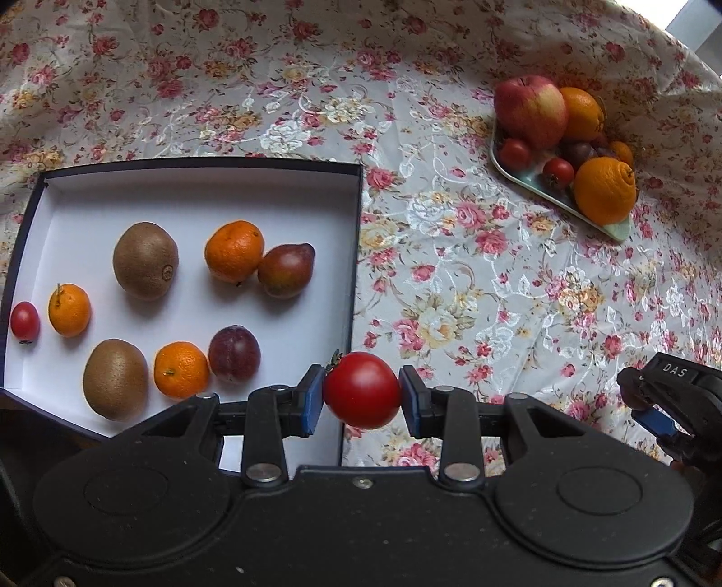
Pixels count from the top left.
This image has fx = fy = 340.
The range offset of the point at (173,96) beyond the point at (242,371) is 81 millimeters.
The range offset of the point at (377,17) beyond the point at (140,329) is 58 millimeters.
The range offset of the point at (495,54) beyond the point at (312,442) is 76 millimeters.
